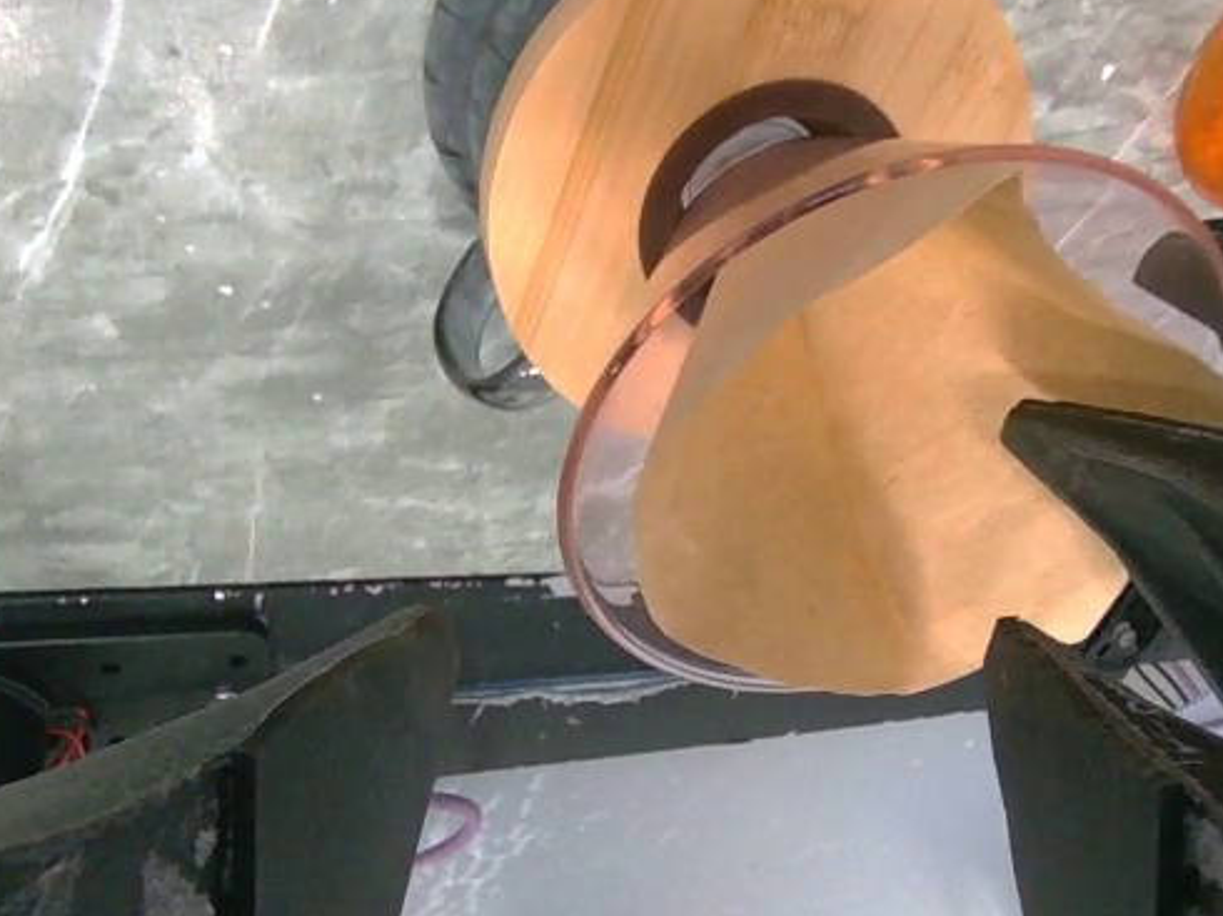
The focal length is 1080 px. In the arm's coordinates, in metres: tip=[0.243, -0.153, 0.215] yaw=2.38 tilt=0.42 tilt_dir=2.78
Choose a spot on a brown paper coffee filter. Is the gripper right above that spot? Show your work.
Brown paper coffee filter: at (847, 525)
Going straight down, the gripper lands at: (672, 542)
Error right in the picture ~ 0.034 m
Error up in the picture ~ -0.015 m
Picture right, in the arm's axes = (cos(yaw), sin(yaw)) = (cos(2.38), sin(2.38)) = (-0.724, 0.690)
Picture up, in the arm's axes = (-sin(yaw), cos(yaw)) = (-0.690, -0.724)
Move = error right * picture right + error up * picture up = 0.034 * (-0.724, 0.690) + (-0.015) * (-0.690, -0.724) = (-0.014, 0.034) m
Target = tip + move = (0.243, -0.153) + (-0.014, 0.034) = (0.229, -0.119) m
Length of the move = sqrt((-0.014)**2 + 0.034**2) = 0.037 m
Lined up (within 0.02 m)? 0.037 >= 0.02, so no
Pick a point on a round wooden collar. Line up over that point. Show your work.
Round wooden collar: at (789, 1)
Going straight down, the gripper lands at: (672, 542)
Error right in the picture ~ 0.051 m
Error up in the picture ~ 0.051 m
Picture right, in the arm's axes = (cos(yaw), sin(yaw)) = (cos(2.38), sin(2.38)) = (-0.724, 0.690)
Picture up, in the arm's axes = (-sin(yaw), cos(yaw)) = (-0.690, -0.724)
Move = error right * picture right + error up * picture up = 0.051 * (-0.724, 0.690) + 0.051 * (-0.690, -0.724) = (-0.072, -0.002) m
Target = tip + move = (0.243, -0.153) + (-0.072, -0.002) = (0.171, -0.155) m
Length of the move = sqrt((-0.072)**2 + (-0.002)**2) = 0.072 m
Already lined up (within 0.02 m)? 0.072 >= 0.02, so no
